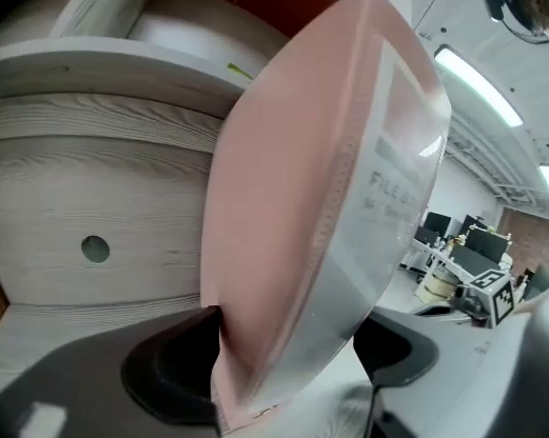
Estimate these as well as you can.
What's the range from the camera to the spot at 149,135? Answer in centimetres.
~16.4 centimetres
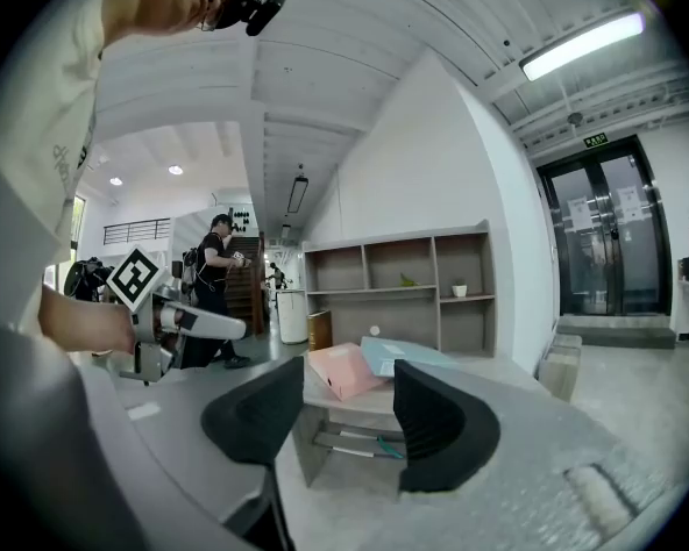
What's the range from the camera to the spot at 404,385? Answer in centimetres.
~7.2 centimetres
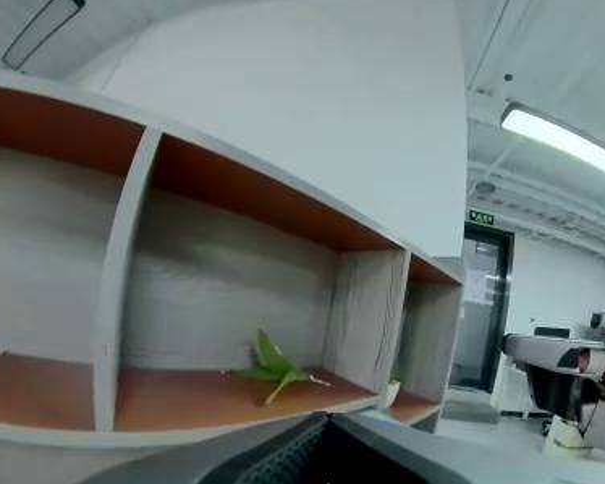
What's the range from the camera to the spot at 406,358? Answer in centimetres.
~48.9 centimetres
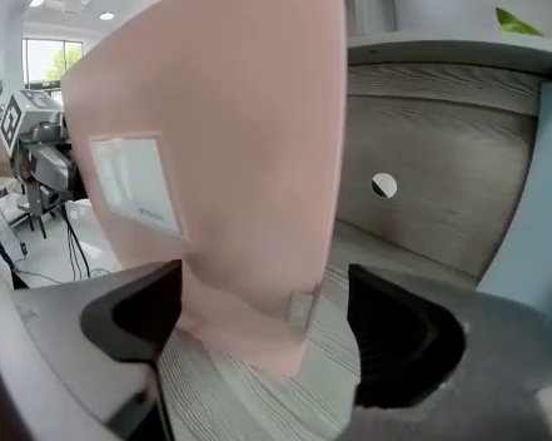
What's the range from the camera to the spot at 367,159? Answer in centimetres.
~32.6 centimetres
